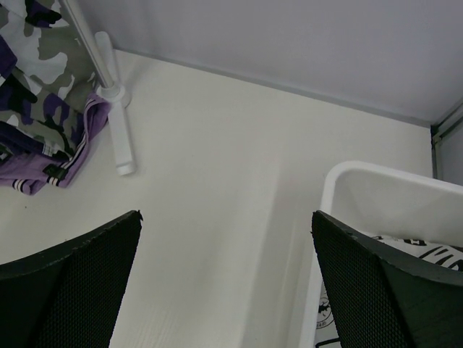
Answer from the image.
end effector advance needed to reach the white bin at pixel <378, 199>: 13 cm
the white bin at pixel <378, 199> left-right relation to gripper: right
